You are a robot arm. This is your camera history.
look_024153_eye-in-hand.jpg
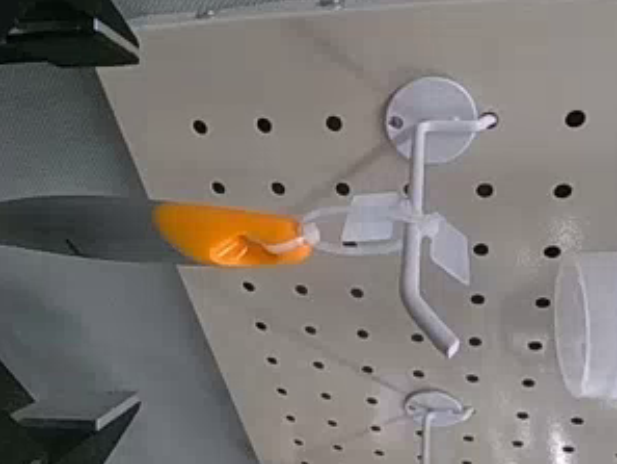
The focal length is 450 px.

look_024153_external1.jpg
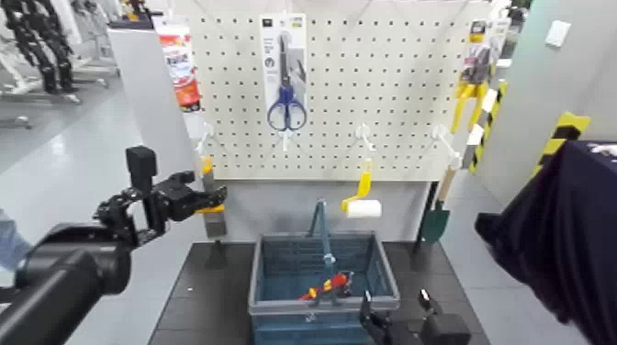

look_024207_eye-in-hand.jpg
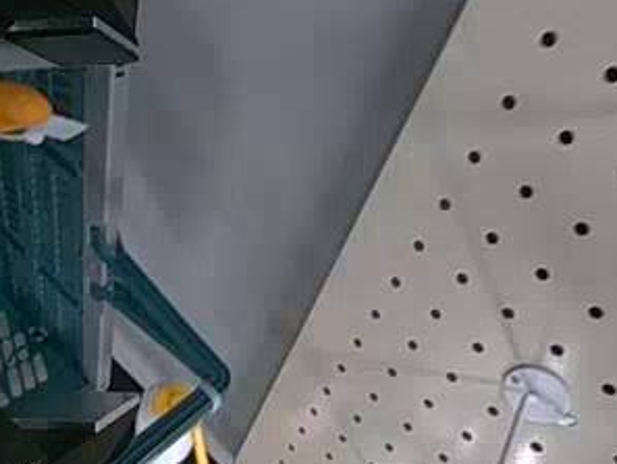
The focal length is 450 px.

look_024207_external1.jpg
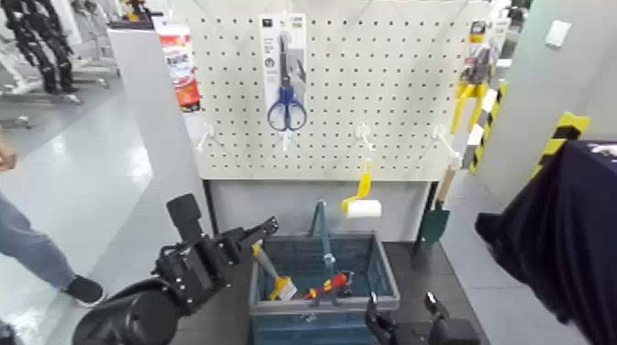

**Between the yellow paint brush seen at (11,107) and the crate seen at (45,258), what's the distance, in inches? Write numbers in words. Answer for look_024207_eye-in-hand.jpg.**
nine inches

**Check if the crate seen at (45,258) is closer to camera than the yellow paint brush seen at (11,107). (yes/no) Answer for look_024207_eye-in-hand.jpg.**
no

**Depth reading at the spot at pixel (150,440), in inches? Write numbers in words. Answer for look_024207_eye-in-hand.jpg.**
nine inches

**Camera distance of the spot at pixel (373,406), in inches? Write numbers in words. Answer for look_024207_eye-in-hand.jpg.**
twelve inches

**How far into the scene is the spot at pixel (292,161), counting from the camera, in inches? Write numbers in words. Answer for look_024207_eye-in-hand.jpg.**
thirteen inches

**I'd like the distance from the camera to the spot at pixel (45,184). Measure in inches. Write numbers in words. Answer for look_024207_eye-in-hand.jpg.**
twelve inches

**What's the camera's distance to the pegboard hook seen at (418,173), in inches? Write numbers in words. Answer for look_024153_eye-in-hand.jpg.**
five inches

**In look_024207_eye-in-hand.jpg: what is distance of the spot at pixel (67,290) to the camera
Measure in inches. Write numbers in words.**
thirteen inches

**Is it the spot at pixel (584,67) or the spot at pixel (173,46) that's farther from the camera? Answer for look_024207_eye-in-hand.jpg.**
the spot at pixel (173,46)

